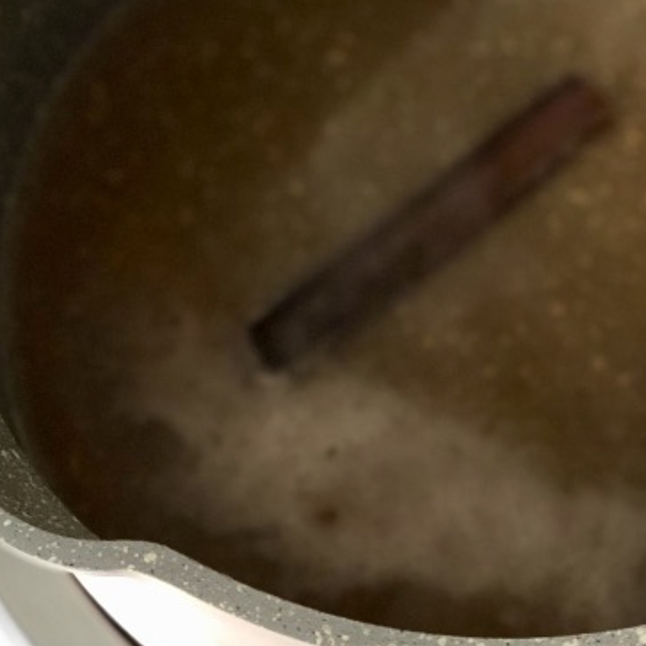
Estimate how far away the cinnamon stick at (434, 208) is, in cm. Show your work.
Edges: (260, 360), (607, 92)
True span ≈ 11.5 cm
Span in the image = √((607 - 260)² + (360 - 92)²) = 438 px
Focal length ≈ 1730 px
Distance from the camera = focal length × true span / span in the image = 1730 × 11.5 / 438 = 45.4 cm
